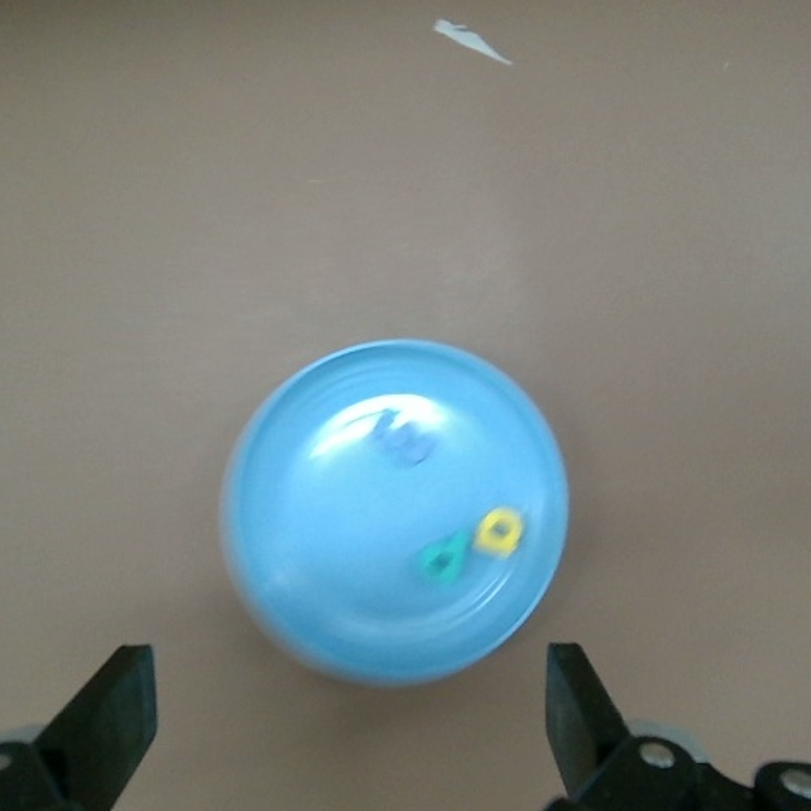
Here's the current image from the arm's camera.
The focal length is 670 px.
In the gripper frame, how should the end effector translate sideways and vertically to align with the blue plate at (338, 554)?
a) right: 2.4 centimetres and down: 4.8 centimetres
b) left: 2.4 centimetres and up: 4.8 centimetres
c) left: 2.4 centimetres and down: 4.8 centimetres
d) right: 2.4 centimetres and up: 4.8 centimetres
c
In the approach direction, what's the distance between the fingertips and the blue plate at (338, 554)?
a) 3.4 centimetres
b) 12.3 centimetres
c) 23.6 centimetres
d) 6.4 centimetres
c
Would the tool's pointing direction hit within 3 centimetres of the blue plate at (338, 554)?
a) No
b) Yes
a
